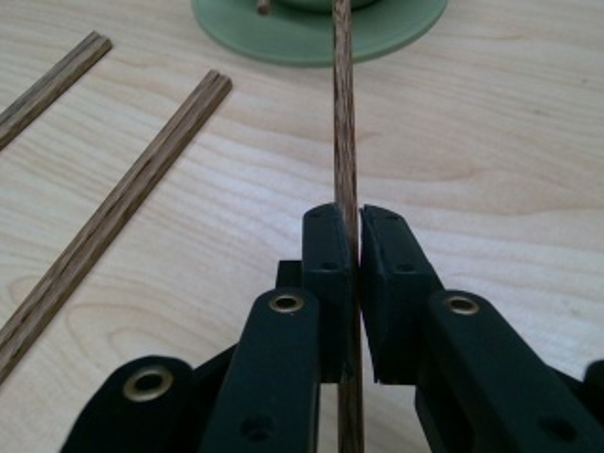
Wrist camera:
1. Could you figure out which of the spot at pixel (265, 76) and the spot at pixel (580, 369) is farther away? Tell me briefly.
The spot at pixel (265, 76) is further away.
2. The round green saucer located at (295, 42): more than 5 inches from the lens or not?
Yep
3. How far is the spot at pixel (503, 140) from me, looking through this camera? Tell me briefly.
Maybe 7.3 inches.
